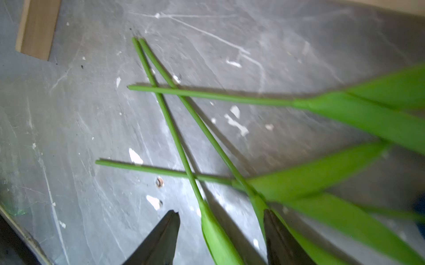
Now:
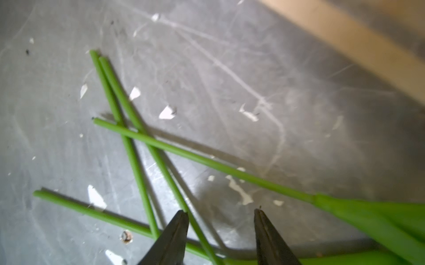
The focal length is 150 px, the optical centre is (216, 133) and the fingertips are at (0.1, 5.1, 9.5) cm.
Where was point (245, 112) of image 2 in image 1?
[230, 62]
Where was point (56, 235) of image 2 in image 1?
[112, 191]
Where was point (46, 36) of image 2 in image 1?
[92, 52]
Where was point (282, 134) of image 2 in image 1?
[262, 70]
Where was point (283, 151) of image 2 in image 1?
[266, 84]
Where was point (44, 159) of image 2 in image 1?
[99, 137]
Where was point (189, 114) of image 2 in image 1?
[190, 76]
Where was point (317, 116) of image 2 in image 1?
[287, 48]
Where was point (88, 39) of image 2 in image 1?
[117, 45]
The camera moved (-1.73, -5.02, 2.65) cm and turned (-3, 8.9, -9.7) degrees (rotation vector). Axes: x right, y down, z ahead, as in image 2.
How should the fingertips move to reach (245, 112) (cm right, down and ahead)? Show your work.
Same point in image 1: (230, 62)
Lens distortion: small, but non-square pixels can throw off triangulation
Depth: about 10.3 cm
Right of the camera = (x - centre x) * depth / focal length = (245 - 216) * 10.3 / 150 = 2.0 cm
Down from the camera = (y - centre y) * depth / focal length = (112 - 133) * 10.3 / 150 = -1.4 cm
From the fingertips = (right, down, depth) - fingertips = (2.0, -1.4, 10.3) - (0.1, 5.1, 9.5) = (1.9, -6.5, 0.8) cm
Between the fingers? no
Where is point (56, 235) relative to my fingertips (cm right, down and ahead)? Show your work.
Same point in image 1: (112, 191)
Lens distortion: small
Corrected for the turn = (112, 191) rotated by (3, -8.9, 9.7) degrees = (66, 167)
Disparity in y = 167 - 235 = -68 px
Pixels from centre = 167 - 133 = 34 px
Depth = (focal length * move down - pixels from centre * move ahead) / disparity = (150 * (-5.02) - 34 * 2.65) / (-68) = (-753 - 90.1) / (-68) = -843.1 / (-68) = 12.4 cm
Right of the camera: about -13.3 cm
Down from the camera: about 7.9 cm
From the fingertips = (right, down, depth) - fingertips = (-13.3, 7.9, 12.4) - (0.1, 5.1, 9.5) = (-13.4, 2.8, 2.9) cm
Between the fingers? no
